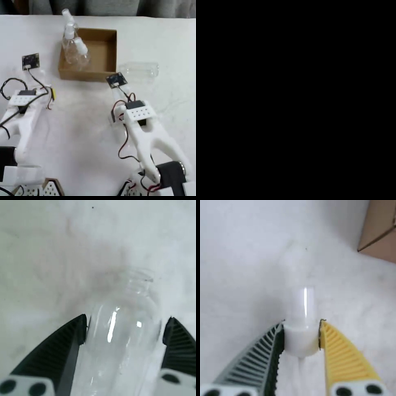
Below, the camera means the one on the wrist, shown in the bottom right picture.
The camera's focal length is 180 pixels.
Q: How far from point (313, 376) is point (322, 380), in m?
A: 0.008 metres
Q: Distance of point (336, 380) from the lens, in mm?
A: 80 millimetres
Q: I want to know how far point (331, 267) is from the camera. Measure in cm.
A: 15.7 centimetres
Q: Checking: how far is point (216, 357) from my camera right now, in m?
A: 0.147 metres
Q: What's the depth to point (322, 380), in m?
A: 0.151 metres
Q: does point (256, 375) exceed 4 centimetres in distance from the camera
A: yep
